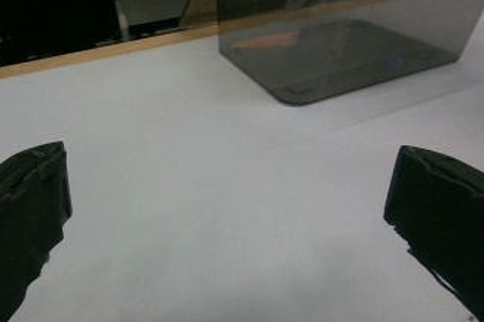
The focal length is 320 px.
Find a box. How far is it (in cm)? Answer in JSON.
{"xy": [331, 28], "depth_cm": 25.4}
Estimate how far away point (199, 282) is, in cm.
16.9
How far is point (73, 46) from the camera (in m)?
1.624
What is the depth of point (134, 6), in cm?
161.1
